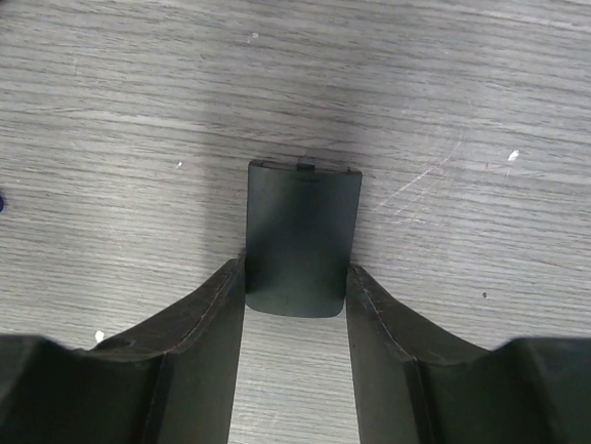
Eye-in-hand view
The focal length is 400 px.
Input: Report the depth value at the spot at pixel (120, 105). In centimetres, please. A rough figure will do. Just the number.
Output: 13
Input: What depth would a depth sensor at the camera report for the spot at pixel (50, 156) in centimetres? A rough figure will do. Just the number.
Output: 14
Input: camera to the spot at pixel (474, 33) distance pls
In centimetres, please. A rough figure will do. Just the number.
Output: 12
Input: Depth to the spot at pixel (110, 129), please. In centimetres, please. A rough figure will do. Just the number.
Output: 14
Input: Can you measure the spot at pixel (50, 156) to the spot at pixel (96, 121) in centimetres? A rough figure will do. Just the number.
Output: 2
